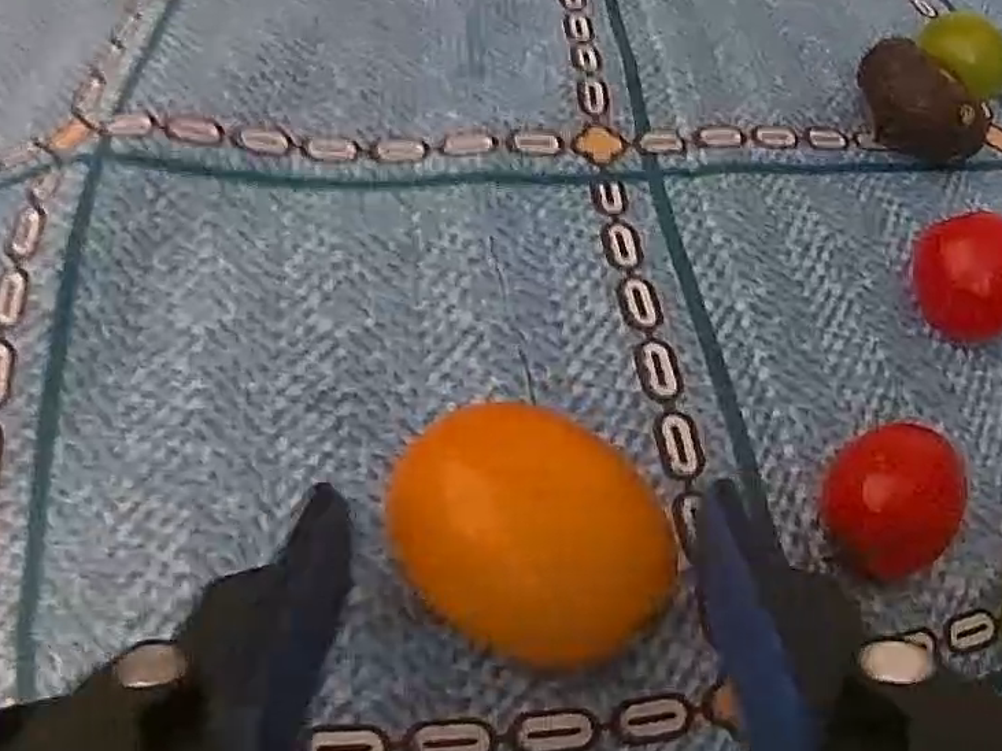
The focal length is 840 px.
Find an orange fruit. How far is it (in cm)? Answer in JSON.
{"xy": [533, 533], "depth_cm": 10.7}
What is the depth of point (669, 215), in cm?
18.7
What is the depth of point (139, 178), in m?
0.172
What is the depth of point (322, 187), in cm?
18.0
